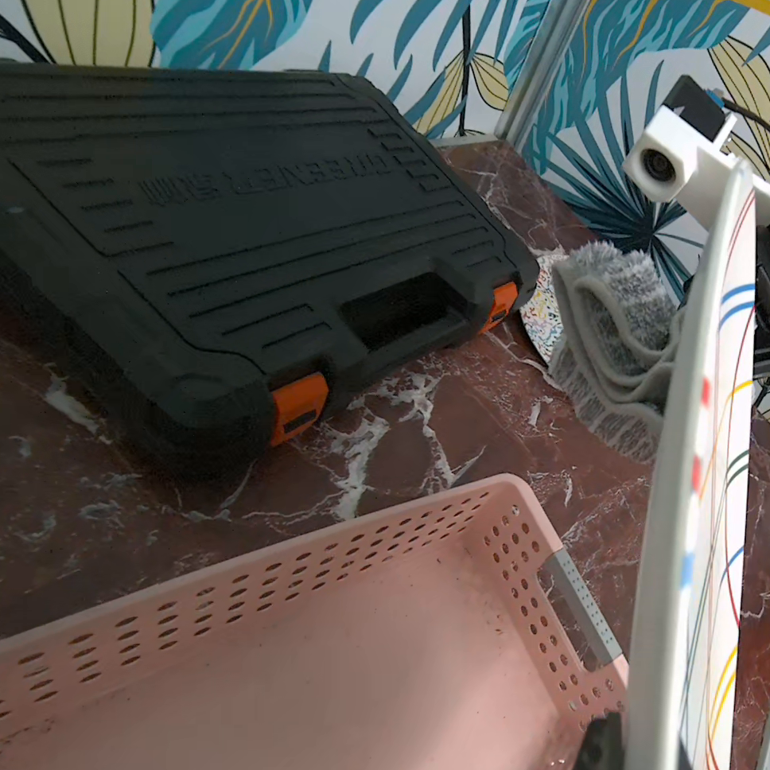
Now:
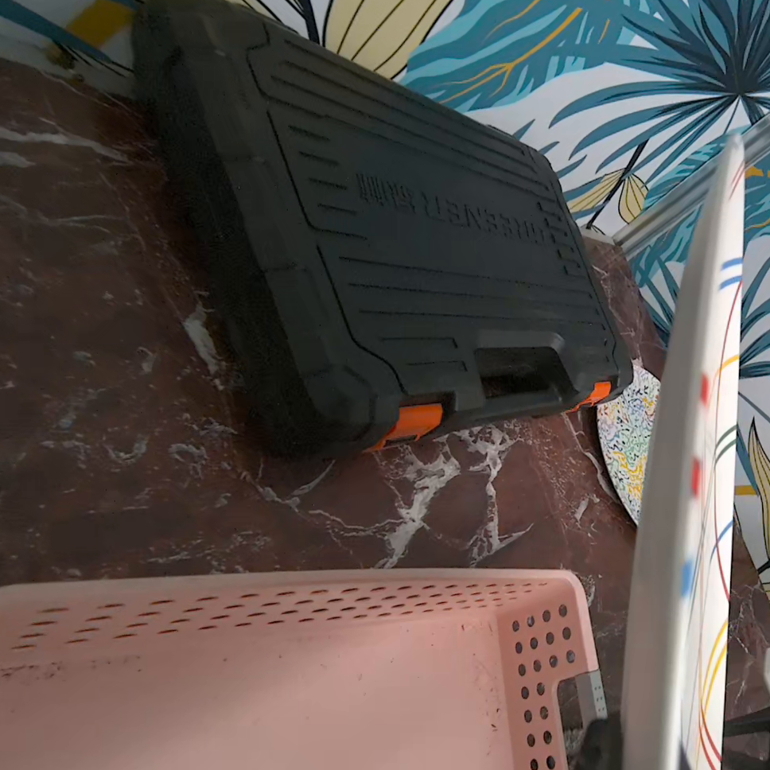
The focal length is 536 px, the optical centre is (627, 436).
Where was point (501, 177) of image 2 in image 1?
[313, 120]
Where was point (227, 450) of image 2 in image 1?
[138, 494]
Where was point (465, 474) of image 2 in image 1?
[396, 427]
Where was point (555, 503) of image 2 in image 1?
[504, 419]
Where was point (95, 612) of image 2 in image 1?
[25, 666]
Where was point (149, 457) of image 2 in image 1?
[62, 528]
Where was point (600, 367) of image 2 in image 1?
[493, 271]
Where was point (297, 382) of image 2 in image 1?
[151, 407]
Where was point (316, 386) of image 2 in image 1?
[170, 403]
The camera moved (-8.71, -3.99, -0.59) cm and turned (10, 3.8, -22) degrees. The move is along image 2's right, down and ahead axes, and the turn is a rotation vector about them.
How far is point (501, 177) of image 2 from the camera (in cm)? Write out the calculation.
Same point in image 1: (313, 120)
Lens distortion: small, but non-square pixels can throw off triangulation
Estimated depth ≈ 51.4 cm
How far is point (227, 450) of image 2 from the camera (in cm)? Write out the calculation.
Same point in image 1: (138, 494)
Lens distortion: small
Corrected for the turn = (138, 494) rotated by (-10, -3.8, 22) degrees = (64, 385)
Disparity in x = 64 − 227 = -163 px
Pixels from centre = 64 − 627 = -563 px
Depth = (focal length × move right − pixels from centre × move ahead) ÷ disparity = (536 × (-8.71) − (-563) × (-0.59)) ÷ (-163) = (-4668.56 − 332.17) ÷ (-163) = -5000.73 ÷ (-163) = 30.7 cm
